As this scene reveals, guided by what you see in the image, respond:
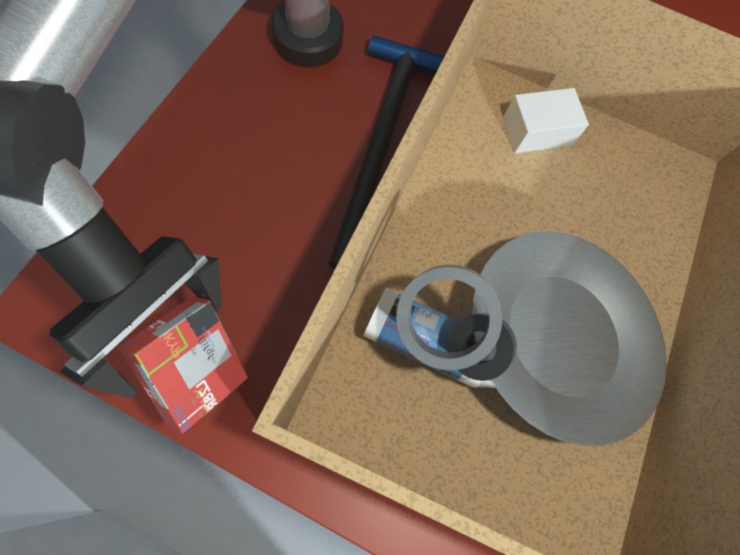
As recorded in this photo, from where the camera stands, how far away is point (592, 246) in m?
0.64

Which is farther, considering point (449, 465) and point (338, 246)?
point (338, 246)

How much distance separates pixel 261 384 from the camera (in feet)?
1.93

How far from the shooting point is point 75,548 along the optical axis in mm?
992

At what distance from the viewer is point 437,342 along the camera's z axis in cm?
56.1

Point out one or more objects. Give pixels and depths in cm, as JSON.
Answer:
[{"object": "plate", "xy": [575, 339], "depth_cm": 59.9}]

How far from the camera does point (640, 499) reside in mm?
572

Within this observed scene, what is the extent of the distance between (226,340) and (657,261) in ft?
1.80

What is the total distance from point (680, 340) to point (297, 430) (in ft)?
1.51

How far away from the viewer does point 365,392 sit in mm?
594

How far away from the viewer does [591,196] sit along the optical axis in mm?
707

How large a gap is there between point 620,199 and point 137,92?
157.4 cm

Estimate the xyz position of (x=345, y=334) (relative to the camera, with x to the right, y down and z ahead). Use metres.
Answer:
(-0.028, 0.066, 0.614)

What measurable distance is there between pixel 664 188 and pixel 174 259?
2.108 ft

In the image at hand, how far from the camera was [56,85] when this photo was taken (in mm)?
319

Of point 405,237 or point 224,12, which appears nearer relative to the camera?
point 405,237

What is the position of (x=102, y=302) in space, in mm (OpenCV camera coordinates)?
(-191, 18, 379)

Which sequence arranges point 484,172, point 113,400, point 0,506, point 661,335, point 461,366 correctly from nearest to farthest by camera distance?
1. point 461,366
2. point 113,400
3. point 661,335
4. point 484,172
5. point 0,506
